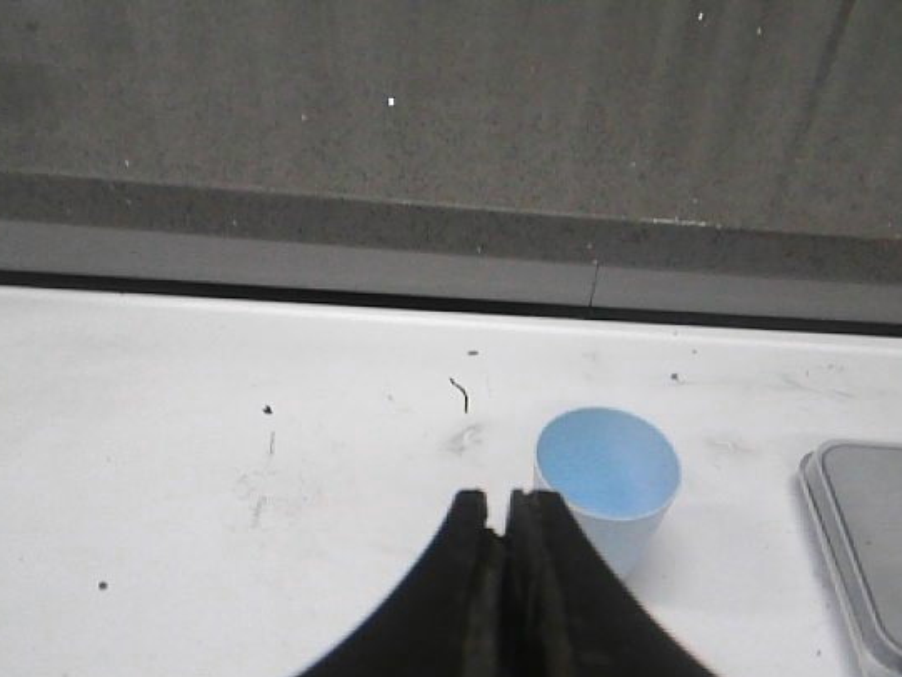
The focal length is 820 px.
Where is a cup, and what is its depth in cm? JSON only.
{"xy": [606, 459], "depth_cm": 46.2}
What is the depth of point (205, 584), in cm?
43.4
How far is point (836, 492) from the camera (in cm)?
47.3
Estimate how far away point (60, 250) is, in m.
0.586
